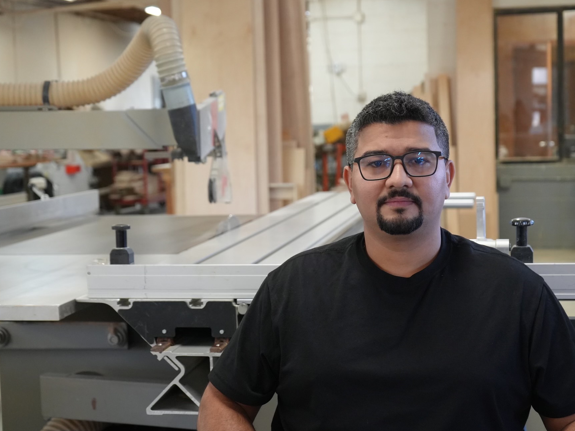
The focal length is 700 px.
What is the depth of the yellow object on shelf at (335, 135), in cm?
845.3
